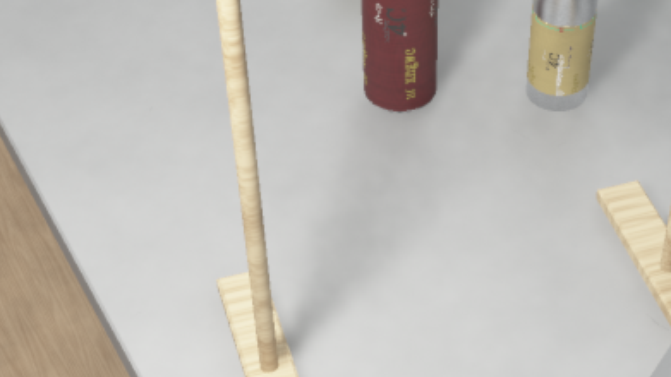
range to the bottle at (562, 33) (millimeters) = 996
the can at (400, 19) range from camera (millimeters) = 987
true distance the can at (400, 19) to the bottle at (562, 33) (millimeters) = 112
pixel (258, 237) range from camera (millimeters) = 789
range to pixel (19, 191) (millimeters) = 2315
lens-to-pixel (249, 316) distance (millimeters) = 905
